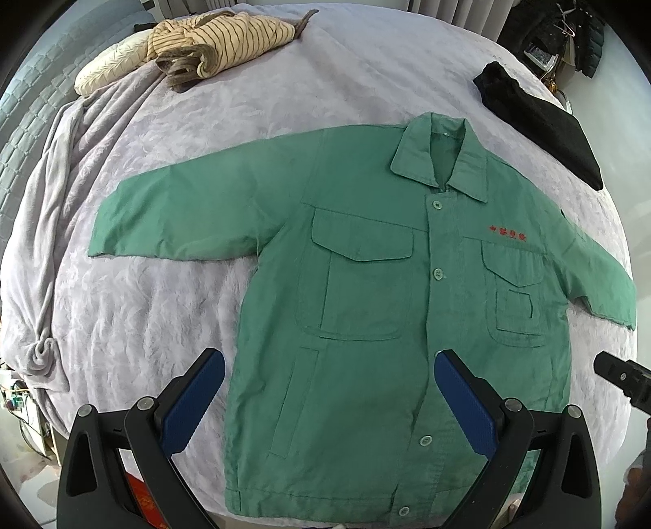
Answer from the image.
[request] the camera and the green jacket @ column 366, row 318 less than 180 mm apart? True or false?
[reply] false
[request] The lavender bedspread @ column 163, row 309: more than 200 mm from the lens or not? True or false?
[reply] true
[request] Could you estimate how far the spot at pixel column 505, row 386 is from the camera, in millimeters?
[reply] 243
[request] Which one's nearer, the spot at pixel column 471, row 240 or the spot at pixel column 468, row 88?
[reply] spot at pixel column 471, row 240
